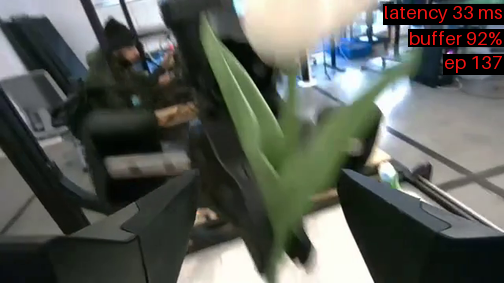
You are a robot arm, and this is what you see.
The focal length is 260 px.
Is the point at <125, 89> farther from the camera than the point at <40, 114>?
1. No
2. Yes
1
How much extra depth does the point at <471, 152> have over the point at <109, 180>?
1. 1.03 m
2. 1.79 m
2
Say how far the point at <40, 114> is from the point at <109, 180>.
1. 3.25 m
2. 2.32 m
1
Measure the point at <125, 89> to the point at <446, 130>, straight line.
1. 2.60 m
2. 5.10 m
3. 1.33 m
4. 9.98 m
1
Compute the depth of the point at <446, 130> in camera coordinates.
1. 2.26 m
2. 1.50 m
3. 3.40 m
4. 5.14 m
1
